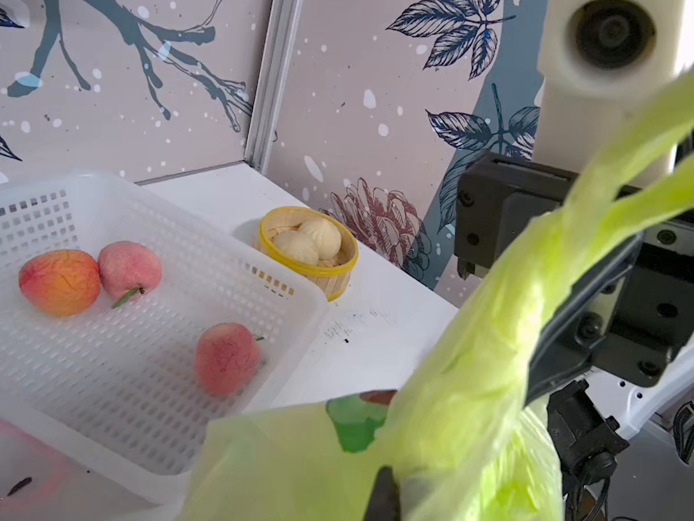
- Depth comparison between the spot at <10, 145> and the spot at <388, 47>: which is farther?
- I think the spot at <388, 47>.
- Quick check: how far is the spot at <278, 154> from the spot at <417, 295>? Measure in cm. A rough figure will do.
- It comes to 47 centimetres.
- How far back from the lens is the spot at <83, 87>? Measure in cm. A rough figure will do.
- The depth is 63 centimetres.
